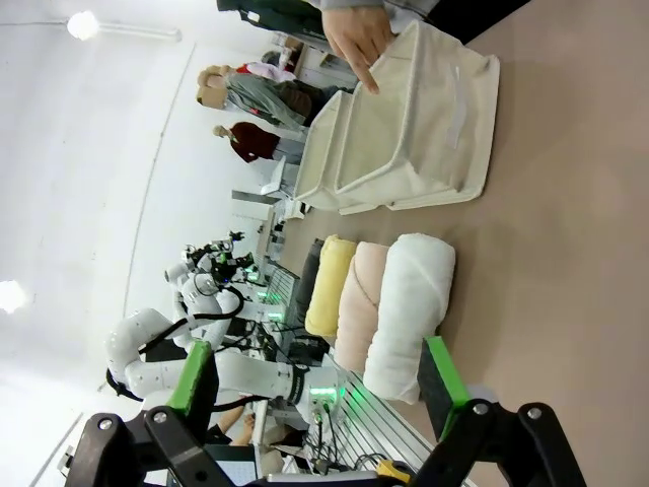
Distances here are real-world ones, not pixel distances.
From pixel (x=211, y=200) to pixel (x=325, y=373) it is 4.1 m.
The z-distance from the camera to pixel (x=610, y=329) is 0.2 m.
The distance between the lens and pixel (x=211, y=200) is 4.8 m.
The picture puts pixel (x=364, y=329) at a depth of 0.6 m.
